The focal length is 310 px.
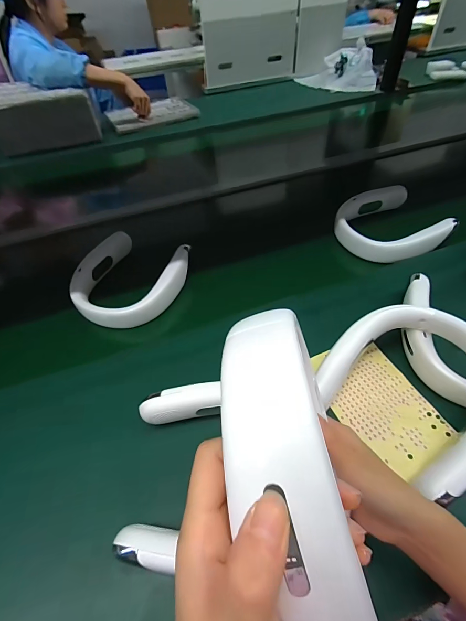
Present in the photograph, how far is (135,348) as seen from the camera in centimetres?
51.6

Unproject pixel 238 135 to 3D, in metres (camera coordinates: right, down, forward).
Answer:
(0.028, -0.888, 1.559)

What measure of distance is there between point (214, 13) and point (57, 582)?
1.730 meters

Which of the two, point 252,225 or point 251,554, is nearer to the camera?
point 251,554

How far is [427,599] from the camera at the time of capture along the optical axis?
0.835 ft

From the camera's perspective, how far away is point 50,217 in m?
1.533

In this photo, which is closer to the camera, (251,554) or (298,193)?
(251,554)

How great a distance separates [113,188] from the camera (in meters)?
1.398

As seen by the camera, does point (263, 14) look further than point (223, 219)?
No

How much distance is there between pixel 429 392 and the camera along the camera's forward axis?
0.400 metres

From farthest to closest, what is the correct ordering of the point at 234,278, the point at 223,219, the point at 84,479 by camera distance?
the point at 223,219, the point at 234,278, the point at 84,479

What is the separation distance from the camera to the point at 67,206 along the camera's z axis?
155.8cm

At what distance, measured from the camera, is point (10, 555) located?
353 millimetres

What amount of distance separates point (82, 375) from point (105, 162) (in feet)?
3.700

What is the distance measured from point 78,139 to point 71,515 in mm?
1157

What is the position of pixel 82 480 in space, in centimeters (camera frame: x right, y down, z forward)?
(-20.8, 23.5, 42.5)

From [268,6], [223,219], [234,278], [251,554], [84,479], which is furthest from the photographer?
[223,219]

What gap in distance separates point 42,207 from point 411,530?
1.763m

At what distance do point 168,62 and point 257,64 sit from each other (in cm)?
42.3

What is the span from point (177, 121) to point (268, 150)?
23.51 inches

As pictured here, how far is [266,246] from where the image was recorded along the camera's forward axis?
7.024 feet

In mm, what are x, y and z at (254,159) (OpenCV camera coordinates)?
(116, -807, 1642)

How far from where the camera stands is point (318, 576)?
0.385 feet
